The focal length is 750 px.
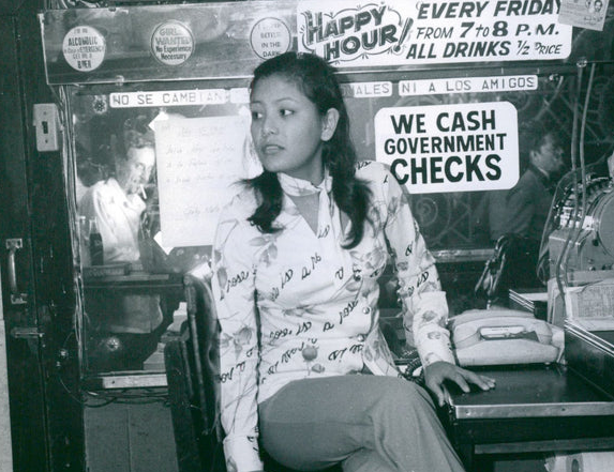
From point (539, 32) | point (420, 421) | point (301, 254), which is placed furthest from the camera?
point (539, 32)

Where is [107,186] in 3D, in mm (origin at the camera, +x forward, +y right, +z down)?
(3028, -793, -196)

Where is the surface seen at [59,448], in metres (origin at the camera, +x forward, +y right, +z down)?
(3.01, -0.98, 0.84)

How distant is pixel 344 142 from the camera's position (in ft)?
8.26

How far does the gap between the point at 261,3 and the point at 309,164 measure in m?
0.78

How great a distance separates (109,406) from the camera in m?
3.07

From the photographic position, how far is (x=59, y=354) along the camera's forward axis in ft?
9.89

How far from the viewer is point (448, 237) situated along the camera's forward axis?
301 centimetres

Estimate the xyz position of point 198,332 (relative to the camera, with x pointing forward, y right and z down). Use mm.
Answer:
(2322, -331, 295)

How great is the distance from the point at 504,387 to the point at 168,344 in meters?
0.99

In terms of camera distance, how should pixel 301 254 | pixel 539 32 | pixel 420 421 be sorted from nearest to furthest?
pixel 420 421
pixel 301 254
pixel 539 32

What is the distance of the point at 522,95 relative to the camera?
2.94 m

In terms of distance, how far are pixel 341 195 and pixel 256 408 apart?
0.71 meters

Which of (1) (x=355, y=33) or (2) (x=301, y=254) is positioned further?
(1) (x=355, y=33)

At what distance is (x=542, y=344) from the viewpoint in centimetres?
244

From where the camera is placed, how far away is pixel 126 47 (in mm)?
2875

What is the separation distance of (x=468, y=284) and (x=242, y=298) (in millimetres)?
1130

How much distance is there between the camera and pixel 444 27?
9.27ft

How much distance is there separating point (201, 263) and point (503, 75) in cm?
140

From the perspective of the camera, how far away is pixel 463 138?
2971 mm

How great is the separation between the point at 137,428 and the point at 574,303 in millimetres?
1774

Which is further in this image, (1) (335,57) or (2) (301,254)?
(1) (335,57)
